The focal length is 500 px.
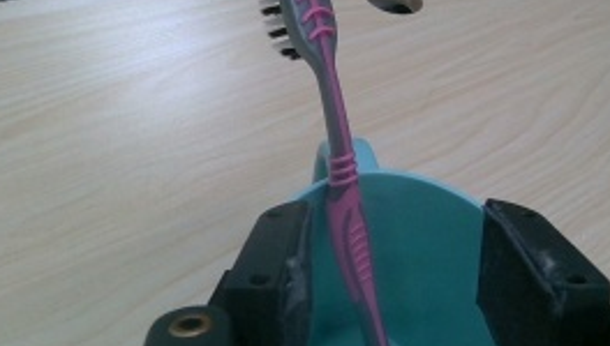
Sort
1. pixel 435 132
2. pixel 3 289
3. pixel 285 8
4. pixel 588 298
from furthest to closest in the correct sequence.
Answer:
pixel 435 132 > pixel 3 289 > pixel 285 8 > pixel 588 298

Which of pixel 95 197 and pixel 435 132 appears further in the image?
pixel 435 132

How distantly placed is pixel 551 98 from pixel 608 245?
124 mm

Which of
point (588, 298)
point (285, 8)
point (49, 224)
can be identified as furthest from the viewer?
point (49, 224)

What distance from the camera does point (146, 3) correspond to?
0.357 meters

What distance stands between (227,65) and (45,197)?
134 millimetres

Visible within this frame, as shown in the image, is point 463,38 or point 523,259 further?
point 463,38

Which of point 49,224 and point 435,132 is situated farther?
point 435,132

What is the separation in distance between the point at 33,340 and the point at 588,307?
211mm

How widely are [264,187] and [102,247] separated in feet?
0.272

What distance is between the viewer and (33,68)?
0.305 m

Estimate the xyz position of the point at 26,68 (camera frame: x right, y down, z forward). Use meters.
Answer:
(-0.158, -0.059, 0.305)

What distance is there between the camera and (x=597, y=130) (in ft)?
1.092

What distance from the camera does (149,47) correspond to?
32.9 centimetres

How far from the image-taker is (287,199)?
0.875ft

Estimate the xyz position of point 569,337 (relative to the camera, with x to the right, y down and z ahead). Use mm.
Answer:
(39, 24, 69)

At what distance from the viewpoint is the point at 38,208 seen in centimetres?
24.7

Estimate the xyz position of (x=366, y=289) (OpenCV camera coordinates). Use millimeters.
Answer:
(19, 36, 153)

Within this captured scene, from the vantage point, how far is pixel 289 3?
132mm

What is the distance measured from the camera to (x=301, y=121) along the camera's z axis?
0.998 feet

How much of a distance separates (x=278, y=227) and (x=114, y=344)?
150 millimetres

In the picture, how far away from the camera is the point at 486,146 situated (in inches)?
12.19
